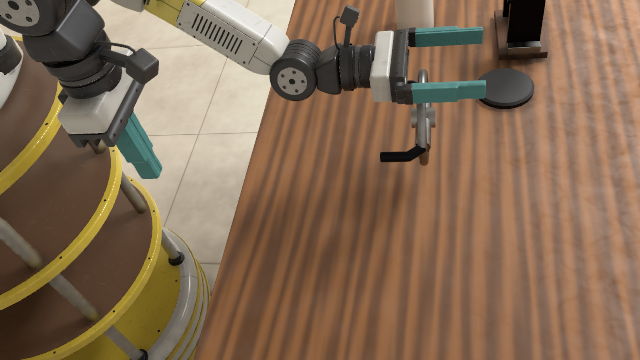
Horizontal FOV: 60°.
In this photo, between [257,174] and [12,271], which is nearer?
[257,174]

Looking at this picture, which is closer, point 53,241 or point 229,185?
point 53,241

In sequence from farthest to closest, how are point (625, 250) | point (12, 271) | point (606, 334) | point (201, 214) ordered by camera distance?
point (201, 214) → point (12, 271) → point (625, 250) → point (606, 334)

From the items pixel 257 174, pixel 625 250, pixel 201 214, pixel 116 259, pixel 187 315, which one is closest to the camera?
pixel 625 250

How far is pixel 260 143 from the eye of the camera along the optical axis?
1.062 m

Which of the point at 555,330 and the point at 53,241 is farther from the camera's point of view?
the point at 53,241

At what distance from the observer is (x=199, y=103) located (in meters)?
2.386

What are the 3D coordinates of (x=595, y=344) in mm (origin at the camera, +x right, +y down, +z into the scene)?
(354, 211, 714)

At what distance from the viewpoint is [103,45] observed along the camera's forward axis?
558mm

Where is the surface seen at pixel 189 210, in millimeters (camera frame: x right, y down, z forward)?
(-471, 110, 2005)

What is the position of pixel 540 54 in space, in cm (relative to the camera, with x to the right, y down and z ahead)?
(42.3, -24.1, 106.6)

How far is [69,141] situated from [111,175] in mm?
186

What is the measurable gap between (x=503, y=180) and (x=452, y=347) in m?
0.301

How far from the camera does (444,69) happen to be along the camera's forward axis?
1103 millimetres

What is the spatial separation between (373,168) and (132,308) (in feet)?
3.014

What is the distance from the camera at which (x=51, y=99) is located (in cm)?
104.0

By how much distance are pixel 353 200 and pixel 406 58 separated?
253 millimetres

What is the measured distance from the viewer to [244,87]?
2.401m

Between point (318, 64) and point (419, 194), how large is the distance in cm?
27.7

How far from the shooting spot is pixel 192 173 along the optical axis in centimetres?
212.3

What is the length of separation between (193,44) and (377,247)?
2091 mm

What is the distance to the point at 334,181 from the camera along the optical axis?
0.968 metres

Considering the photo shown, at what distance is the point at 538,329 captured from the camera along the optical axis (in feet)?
2.426
